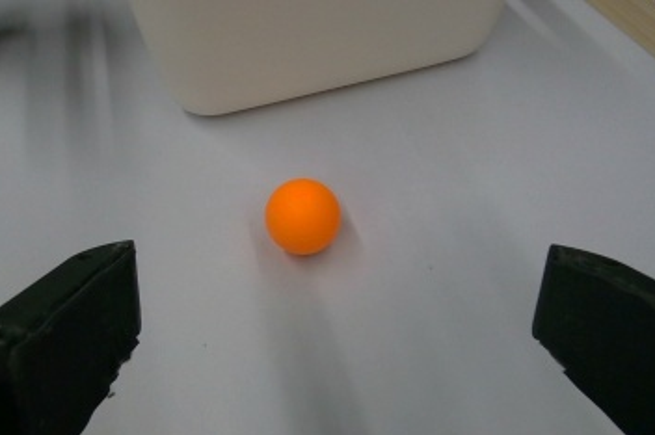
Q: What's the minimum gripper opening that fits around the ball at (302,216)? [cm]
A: ~3.9 cm
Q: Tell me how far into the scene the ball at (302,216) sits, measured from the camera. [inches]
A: ~7.8 in
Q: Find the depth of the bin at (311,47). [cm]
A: ~24.7 cm
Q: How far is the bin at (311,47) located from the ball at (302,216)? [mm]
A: ~115 mm
